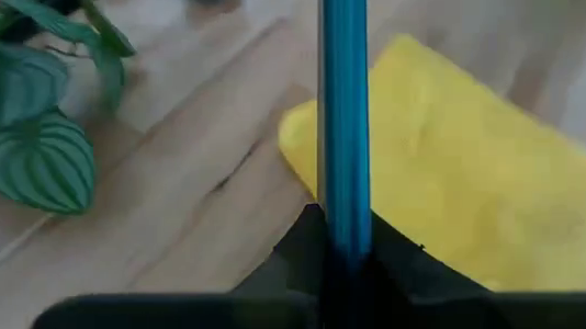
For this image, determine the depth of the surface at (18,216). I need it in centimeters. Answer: The camera is 25.2 cm from the surface at (18,216).
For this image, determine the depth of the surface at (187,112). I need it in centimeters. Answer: The camera is 29.7 cm from the surface at (187,112).
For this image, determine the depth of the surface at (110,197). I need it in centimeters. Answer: The camera is 25.6 cm from the surface at (110,197).
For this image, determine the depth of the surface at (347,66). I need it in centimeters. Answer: The camera is 8.3 cm from the surface at (347,66).
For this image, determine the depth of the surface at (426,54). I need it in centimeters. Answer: The camera is 31.2 cm from the surface at (426,54).
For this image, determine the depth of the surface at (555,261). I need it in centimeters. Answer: The camera is 20.1 cm from the surface at (555,261).
